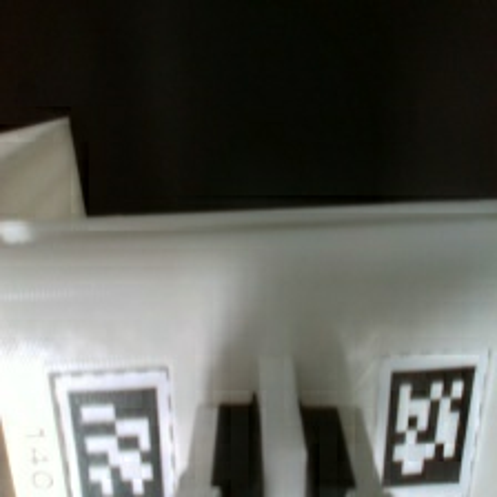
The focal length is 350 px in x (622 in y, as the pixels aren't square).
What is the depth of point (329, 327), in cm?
7.6
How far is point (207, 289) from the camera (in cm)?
7.3
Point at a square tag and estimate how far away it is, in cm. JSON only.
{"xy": [431, 407], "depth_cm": 8.1}
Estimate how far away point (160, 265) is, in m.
0.072
